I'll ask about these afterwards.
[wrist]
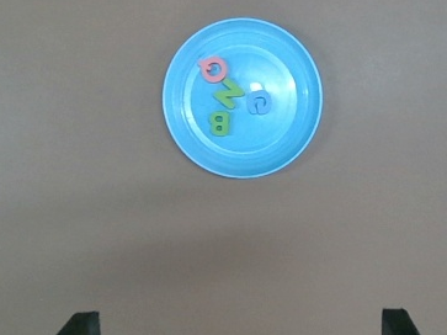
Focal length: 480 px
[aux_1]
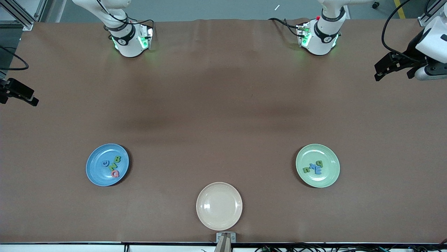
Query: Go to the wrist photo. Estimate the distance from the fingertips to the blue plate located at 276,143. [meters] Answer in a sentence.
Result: The gap between the jaw tips and the blue plate located at 276,143 is about 0.446 meters.
